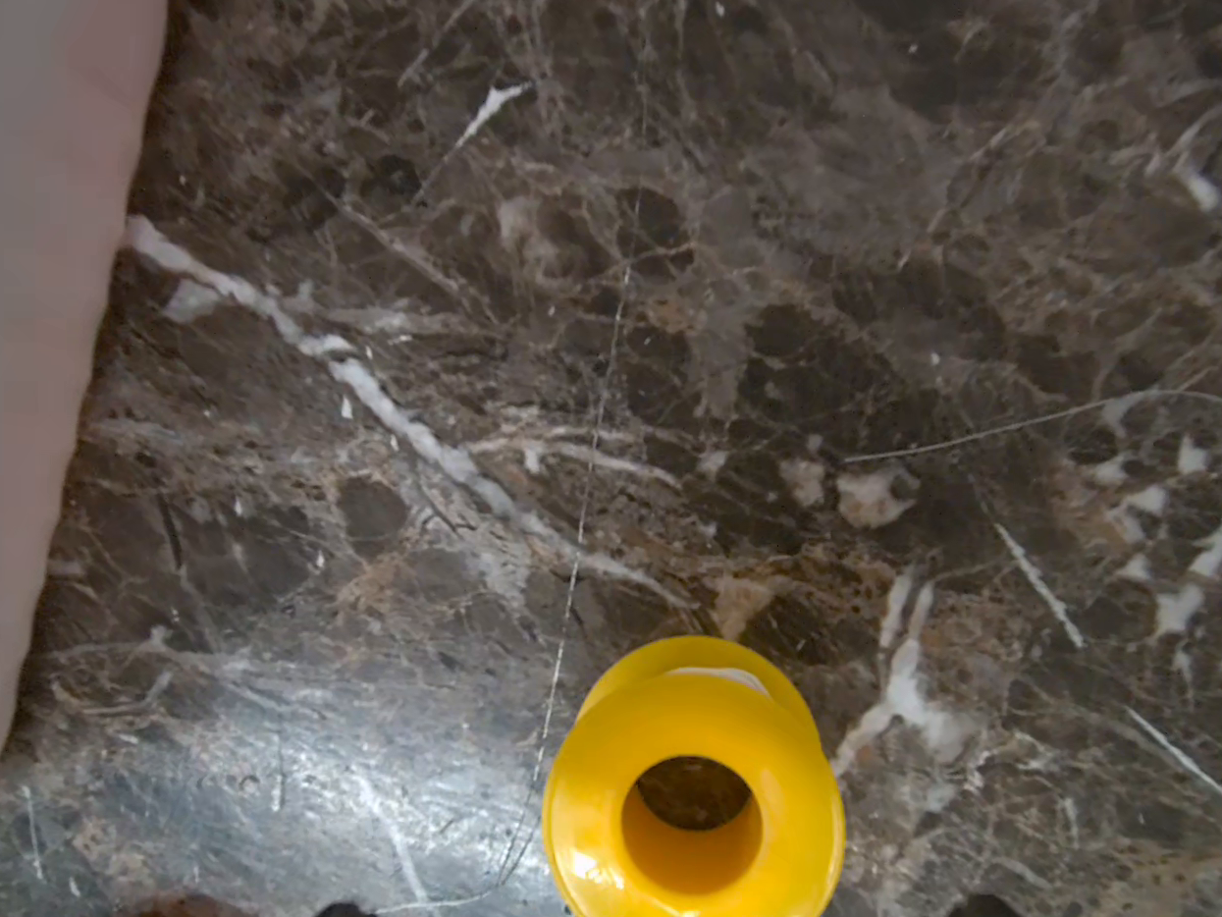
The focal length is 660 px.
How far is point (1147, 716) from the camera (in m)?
0.142
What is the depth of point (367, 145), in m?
0.141
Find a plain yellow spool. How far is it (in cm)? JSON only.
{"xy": [699, 902], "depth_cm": 12.9}
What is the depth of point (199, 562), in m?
0.154
